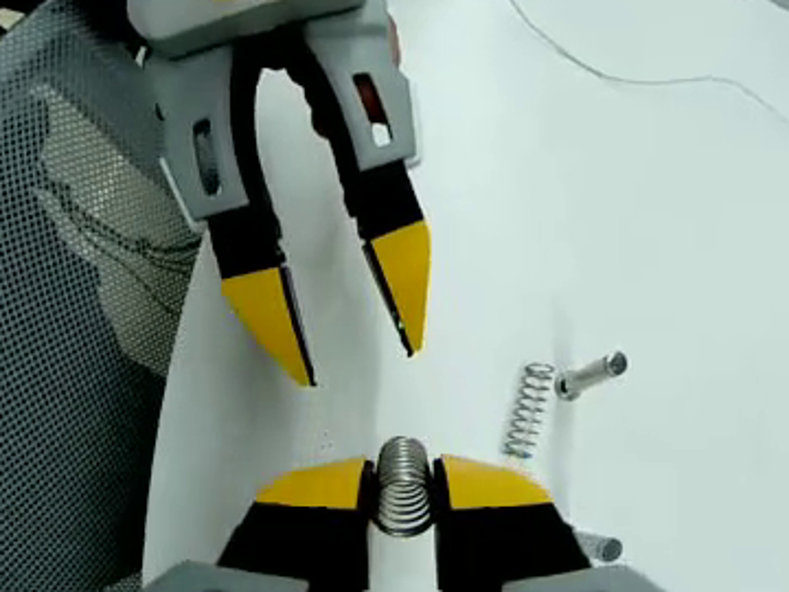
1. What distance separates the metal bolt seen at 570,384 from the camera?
~22.6cm
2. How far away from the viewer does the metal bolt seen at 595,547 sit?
~15.4cm
